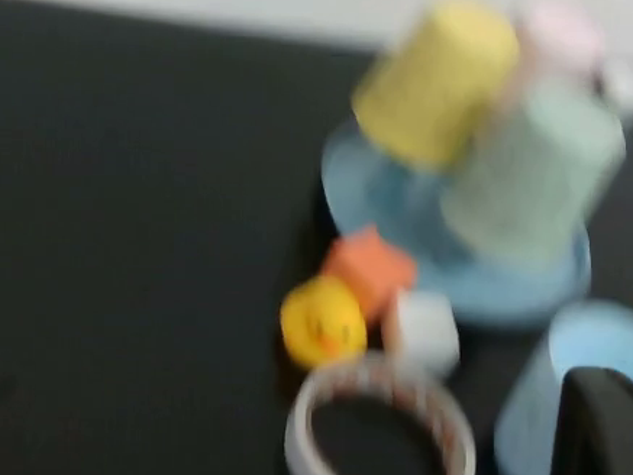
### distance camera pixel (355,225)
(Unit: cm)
57.7cm or so.

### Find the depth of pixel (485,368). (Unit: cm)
Its depth is about 53.1cm.

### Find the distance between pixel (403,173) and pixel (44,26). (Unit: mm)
284mm

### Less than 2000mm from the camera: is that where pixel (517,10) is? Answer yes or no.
yes

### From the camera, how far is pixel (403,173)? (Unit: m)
Close to 0.595m.

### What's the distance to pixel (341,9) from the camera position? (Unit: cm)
Pixel (341,9) sits about 72.0cm away.

